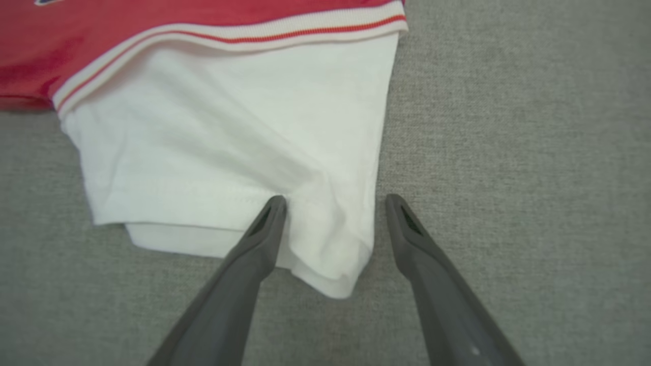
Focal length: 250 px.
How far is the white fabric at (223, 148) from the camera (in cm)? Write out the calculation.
True size ≈ 13.1 cm
Edges: (63, 129), (377, 167)
Size in the image = sqrt((377 - 63)^2 + (167 - 129)^2) = 316 px
Distance from the camera = focal length * true size / size in the image = 250 * 13.1 / 316 = 10.4 cm
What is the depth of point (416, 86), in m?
0.115
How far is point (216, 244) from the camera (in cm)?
10.2
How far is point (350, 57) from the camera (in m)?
0.114
